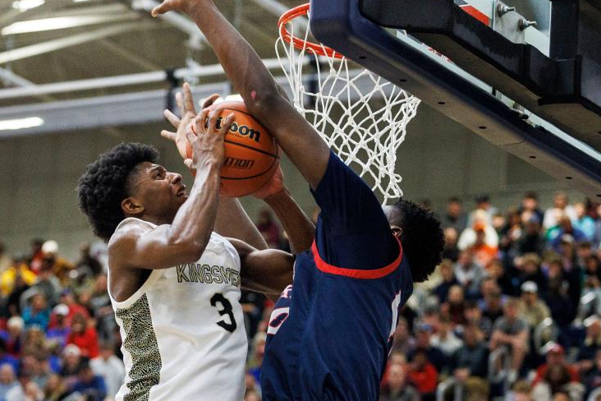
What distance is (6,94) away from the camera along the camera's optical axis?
1698 cm

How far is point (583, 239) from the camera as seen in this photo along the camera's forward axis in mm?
14270

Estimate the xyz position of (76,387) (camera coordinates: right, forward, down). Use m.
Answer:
(-2.37, 12.39, 1.97)

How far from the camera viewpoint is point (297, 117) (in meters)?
3.59

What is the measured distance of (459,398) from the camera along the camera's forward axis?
36.5 ft

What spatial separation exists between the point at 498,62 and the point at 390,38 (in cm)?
38

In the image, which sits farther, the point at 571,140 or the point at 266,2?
the point at 266,2

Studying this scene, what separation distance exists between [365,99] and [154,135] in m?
16.9

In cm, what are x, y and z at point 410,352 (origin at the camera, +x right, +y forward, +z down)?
(114, 1227, 158)

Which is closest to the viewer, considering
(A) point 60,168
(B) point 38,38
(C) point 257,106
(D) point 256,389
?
(C) point 257,106

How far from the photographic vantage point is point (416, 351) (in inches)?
476

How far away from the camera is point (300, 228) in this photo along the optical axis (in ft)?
13.6

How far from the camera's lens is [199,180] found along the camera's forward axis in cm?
359

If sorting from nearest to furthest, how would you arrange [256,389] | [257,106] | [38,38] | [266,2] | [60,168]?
[257,106] < [256,389] < [266,2] < [38,38] < [60,168]

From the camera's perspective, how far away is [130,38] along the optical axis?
1827cm

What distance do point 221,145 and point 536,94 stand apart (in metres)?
0.98

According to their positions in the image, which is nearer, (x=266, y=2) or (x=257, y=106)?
(x=257, y=106)

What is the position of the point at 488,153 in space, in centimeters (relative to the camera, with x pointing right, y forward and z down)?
(310, 1941, -78)

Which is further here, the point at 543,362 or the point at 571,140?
the point at 543,362

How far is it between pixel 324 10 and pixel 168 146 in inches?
686

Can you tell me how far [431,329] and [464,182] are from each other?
23.1 ft

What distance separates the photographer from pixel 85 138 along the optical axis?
2195cm

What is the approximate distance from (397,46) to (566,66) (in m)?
0.60
